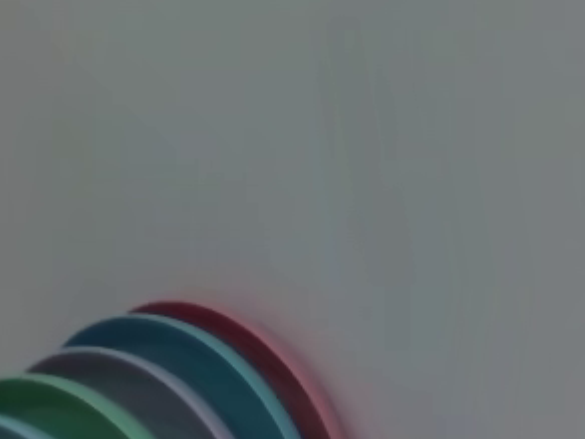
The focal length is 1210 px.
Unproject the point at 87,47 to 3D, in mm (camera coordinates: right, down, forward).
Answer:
(-109, -92, 644)

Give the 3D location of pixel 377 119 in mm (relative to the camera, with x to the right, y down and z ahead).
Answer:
(39, -46, 550)

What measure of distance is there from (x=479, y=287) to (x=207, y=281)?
0.517 feet

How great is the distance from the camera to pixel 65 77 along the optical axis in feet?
2.160

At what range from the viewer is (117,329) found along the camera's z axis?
2.027 ft

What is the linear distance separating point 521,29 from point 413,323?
149 millimetres

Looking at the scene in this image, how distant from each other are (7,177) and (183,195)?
0.429ft

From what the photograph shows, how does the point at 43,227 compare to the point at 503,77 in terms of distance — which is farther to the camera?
the point at 43,227

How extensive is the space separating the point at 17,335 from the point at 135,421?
0.213 m

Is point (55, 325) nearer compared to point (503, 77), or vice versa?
point (503, 77)

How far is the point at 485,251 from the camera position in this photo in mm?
536

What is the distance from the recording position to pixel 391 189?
0.555 meters

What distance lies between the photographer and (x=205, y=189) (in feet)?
2.032

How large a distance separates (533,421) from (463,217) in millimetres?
95

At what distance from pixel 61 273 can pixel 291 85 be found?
7.97 inches

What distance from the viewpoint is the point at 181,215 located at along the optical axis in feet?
2.079

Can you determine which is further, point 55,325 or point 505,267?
point 55,325

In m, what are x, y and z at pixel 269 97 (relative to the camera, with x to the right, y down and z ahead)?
(-0.011, -0.059, 0.582)

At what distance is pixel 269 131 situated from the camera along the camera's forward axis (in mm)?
587

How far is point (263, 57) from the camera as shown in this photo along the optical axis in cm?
57.9

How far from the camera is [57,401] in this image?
1.798ft
